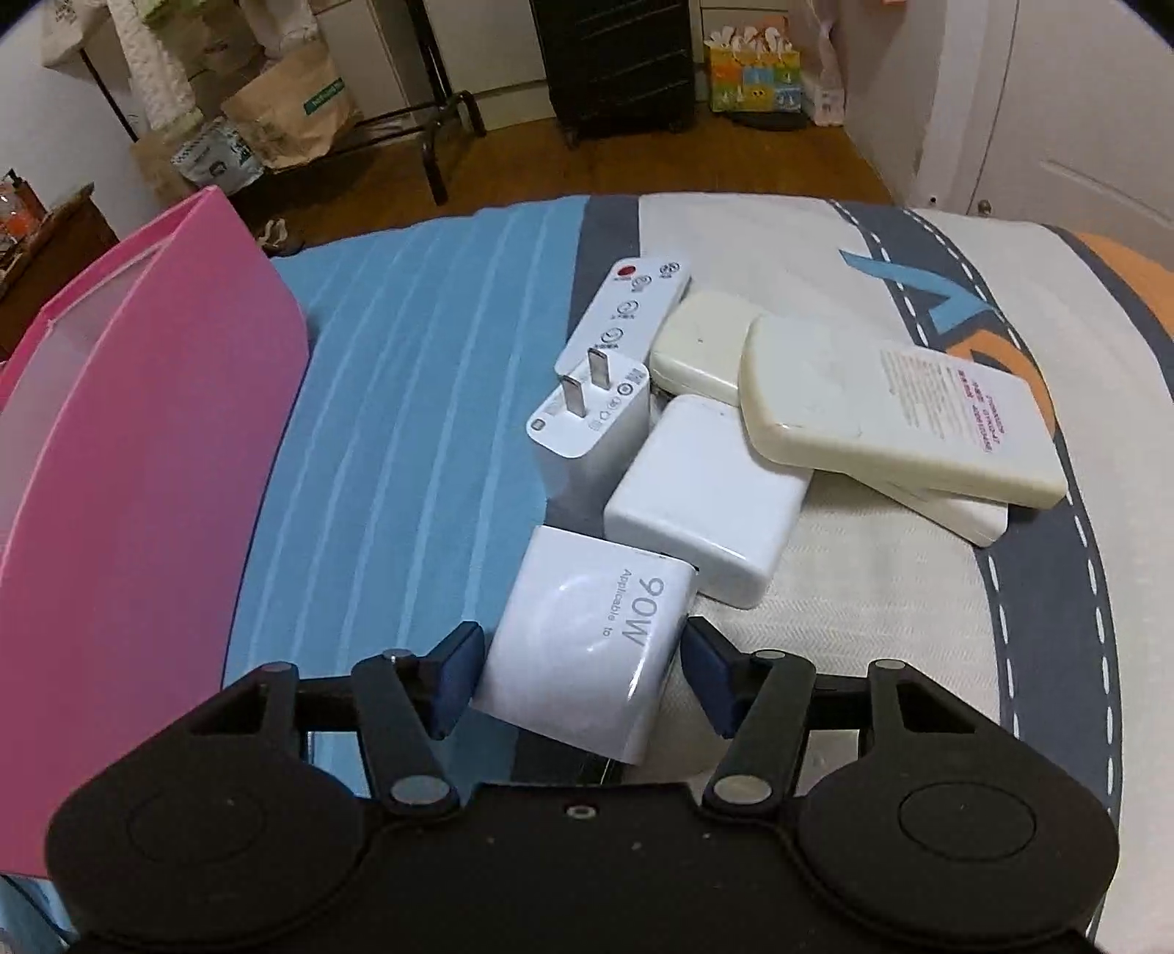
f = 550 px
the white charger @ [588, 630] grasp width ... 4.2 cm
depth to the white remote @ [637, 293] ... 21.5 cm
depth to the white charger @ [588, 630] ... 12.6 cm
